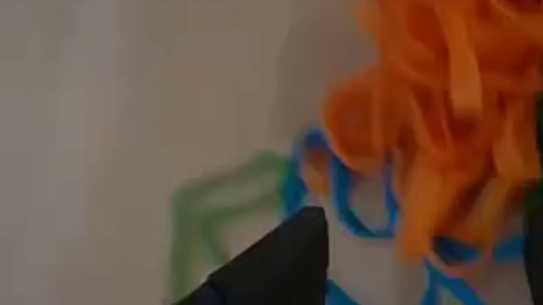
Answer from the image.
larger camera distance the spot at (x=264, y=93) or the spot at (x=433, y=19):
spot at (x=264, y=93)
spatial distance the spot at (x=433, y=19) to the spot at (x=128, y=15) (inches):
4.8
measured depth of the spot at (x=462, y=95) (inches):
5.5
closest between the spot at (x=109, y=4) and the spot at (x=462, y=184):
spot at (x=462, y=184)
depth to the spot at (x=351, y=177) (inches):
7.2
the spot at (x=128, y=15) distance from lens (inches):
9.0
